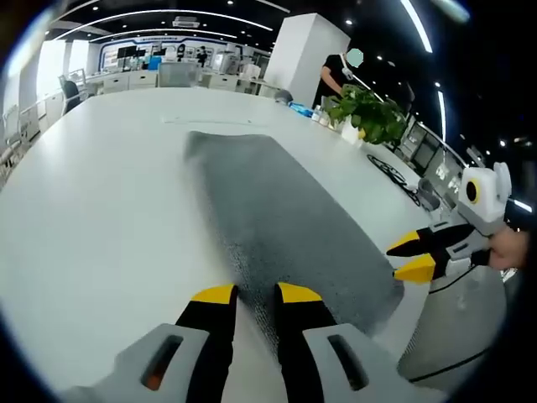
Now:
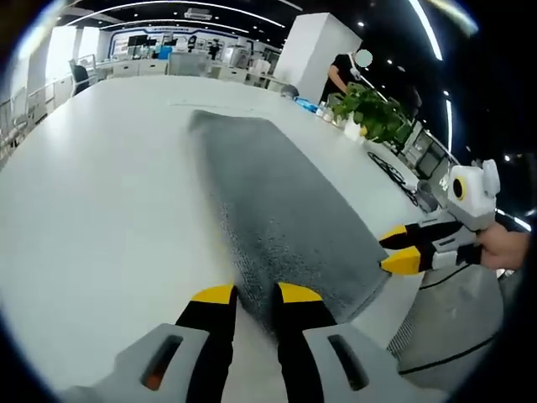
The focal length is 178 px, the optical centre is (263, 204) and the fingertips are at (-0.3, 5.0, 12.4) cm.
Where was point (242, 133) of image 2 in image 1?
[242, 153]
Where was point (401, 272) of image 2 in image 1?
[413, 280]
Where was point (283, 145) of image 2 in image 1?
[283, 161]
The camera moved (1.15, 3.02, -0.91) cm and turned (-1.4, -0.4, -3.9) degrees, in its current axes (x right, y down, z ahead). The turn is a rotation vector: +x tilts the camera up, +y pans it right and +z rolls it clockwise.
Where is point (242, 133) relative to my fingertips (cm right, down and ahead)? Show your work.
Same point in image 1: (242, 153)
Lens distortion: too large to triangulate
Estimated depth ≈ 28.5 cm
Right of the camera ≈ -3.4 cm
Down from the camera ≈ -12.1 cm
Offset = (right, down, depth) - fingertips = (-3.4, -12.1, 28.5) - (-0.3, 5.0, 12.4) = (-3.1, -17.1, 16.1) cm
Between the fingers? no
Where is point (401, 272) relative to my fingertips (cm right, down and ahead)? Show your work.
Same point in image 1: (413, 280)
Lens distortion: too large to triangulate
Estimated depth ≈ 14.2 cm
Right of the camera ≈ 15.4 cm
Down from the camera ≈ 7.6 cm
Offset = (right, down, depth) - fingertips = (15.4, 7.6, 14.2) - (-0.3, 5.0, 12.4) = (15.7, 2.6, 1.8) cm
Between the fingers? no
